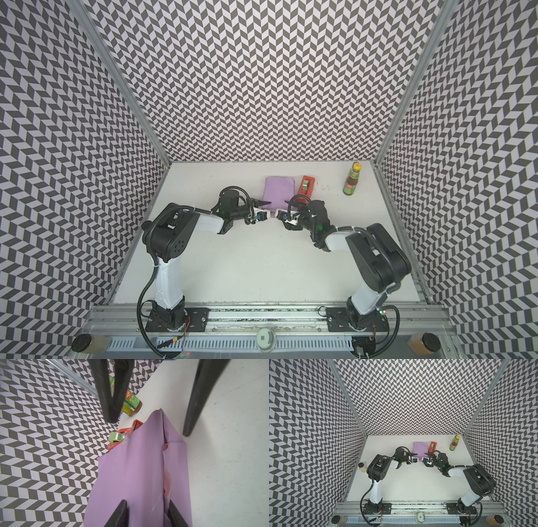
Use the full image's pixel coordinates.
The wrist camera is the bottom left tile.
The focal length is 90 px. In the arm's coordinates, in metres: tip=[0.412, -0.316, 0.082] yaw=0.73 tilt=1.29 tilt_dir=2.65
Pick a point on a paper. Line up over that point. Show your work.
Paper: pixel (135, 475)
Spot straight below the gripper: (140, 501)
Gap right in the picture ~ -0.001 m
Gap up in the picture ~ 0.024 m
Picture right, in the arm's axes = (cos(yaw), sin(yaw)) = (cos(0.73), sin(0.73)) = (0.745, 0.667)
Picture up, in the arm's axes = (-sin(yaw), cos(yaw)) = (-0.667, 0.745)
Move = gap right * picture right + gap up * picture up = -0.001 * (0.745, 0.667) + 0.024 * (-0.667, 0.745) = (-0.017, 0.017) m
Goal = tip + move = (0.412, -0.316) + (-0.017, 0.017) = (0.395, -0.299) m
Length of the move = sqrt((-0.017)**2 + 0.017**2) = 0.024 m
Already lined up (within 0.02 m)? 0.024 >= 0.02, so no
